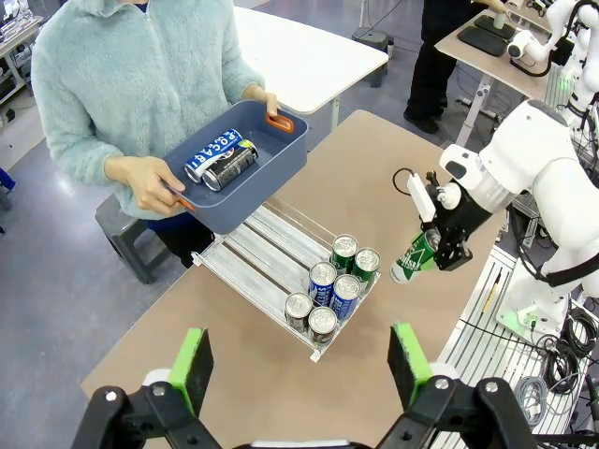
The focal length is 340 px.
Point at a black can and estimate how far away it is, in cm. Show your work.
Position in the image: (219, 175)
Endpoints: (206, 185), (255, 146)
Size in the image = √((255 - 206)² + (185 - 146)²) = 63 px
Real size ≈ 12.6 cm
Depth = focal length × real size / size in the image = 340 × 12.6 / 63 = 68.0 cm
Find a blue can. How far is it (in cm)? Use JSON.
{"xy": [223, 145], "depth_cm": 66.8}
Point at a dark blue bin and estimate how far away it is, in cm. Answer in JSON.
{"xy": [223, 210], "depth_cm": 57.5}
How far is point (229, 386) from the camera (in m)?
0.647
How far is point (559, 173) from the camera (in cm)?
35.6
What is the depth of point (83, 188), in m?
2.100
